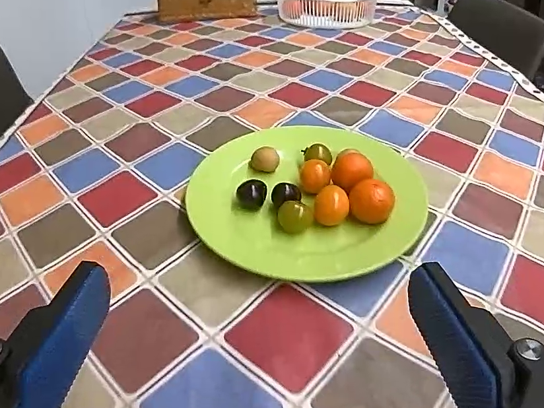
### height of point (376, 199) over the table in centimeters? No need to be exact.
roughly 3 cm

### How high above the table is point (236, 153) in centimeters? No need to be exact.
roughly 2 cm

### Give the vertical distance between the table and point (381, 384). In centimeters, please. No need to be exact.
roughly 0 cm

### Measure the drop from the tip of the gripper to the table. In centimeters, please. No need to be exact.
roughly 15 cm

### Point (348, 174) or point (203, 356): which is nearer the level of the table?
point (203, 356)

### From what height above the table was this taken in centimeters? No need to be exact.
roughly 25 cm

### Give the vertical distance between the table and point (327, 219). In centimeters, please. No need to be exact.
roughly 2 cm

